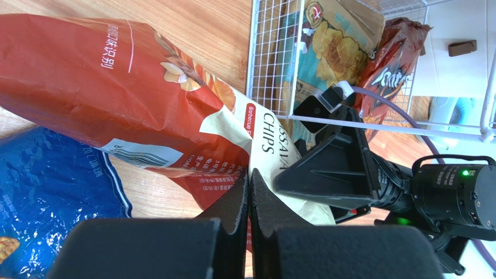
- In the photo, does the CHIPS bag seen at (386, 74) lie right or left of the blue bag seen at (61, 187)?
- right
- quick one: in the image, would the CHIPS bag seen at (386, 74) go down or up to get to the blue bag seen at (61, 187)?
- down
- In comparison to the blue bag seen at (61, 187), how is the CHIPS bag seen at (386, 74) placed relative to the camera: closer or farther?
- farther
